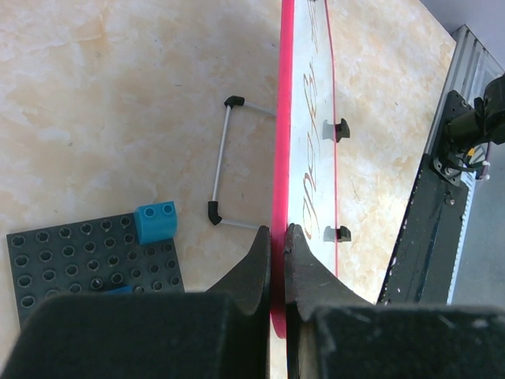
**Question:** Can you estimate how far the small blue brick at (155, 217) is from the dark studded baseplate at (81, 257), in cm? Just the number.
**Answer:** 7.0

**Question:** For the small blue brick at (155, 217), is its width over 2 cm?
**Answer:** yes

